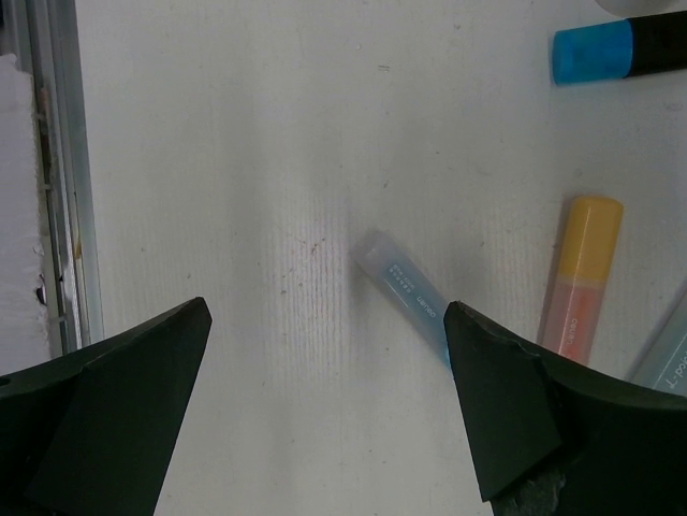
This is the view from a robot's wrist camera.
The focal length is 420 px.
Q1. If this photo were printed on thin paper and viewed through the back against a light, would the blue highlighter at column 380, row 257 appear to the left or right of the orange highlighter at column 595, row 217? Format: JSON
A1. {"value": "right"}

Q2. A person faces the camera. To push the blue highlighter at column 380, row 257 toward the orange highlighter at column 595, row 217, which way should they slide it, their right or left? Format: JSON
A2. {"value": "left"}

